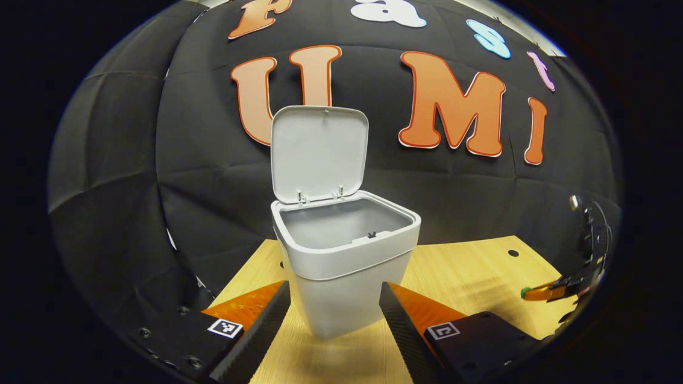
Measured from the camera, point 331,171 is 398 mm away.
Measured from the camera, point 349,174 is 421 mm away.
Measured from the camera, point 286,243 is 227 mm away.
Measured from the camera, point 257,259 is 594 mm away.
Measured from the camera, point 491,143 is 446 mm away.
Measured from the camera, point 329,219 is 422 mm away.
